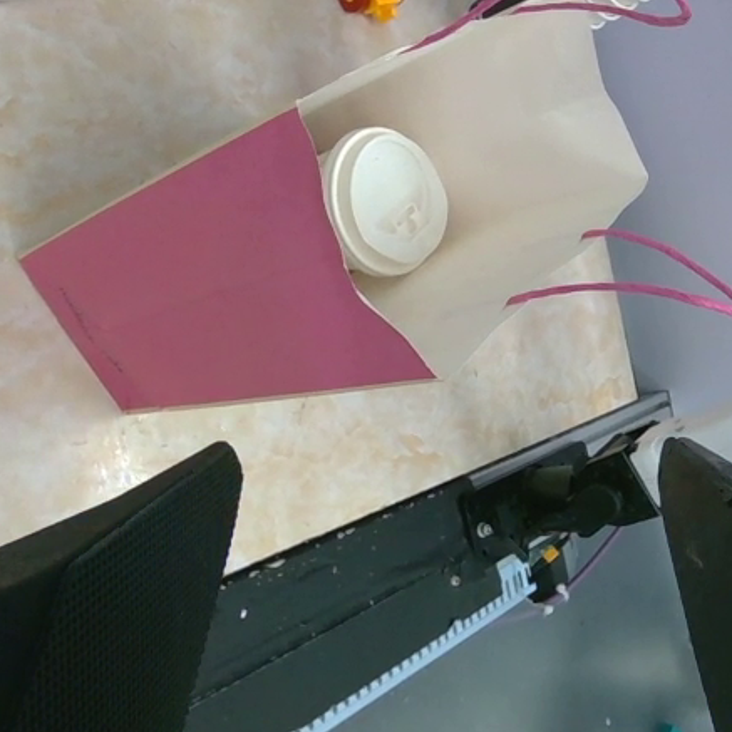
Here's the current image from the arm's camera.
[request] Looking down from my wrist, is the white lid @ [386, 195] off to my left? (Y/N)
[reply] Y.
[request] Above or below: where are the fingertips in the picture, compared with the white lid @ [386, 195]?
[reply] Below.
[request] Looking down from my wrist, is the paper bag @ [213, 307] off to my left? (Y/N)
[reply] Y.
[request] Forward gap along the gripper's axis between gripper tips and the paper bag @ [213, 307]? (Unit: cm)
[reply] 13.7 cm.
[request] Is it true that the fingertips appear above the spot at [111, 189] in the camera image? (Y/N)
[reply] N.
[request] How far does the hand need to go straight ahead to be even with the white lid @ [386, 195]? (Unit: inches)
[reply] 10.7 in.
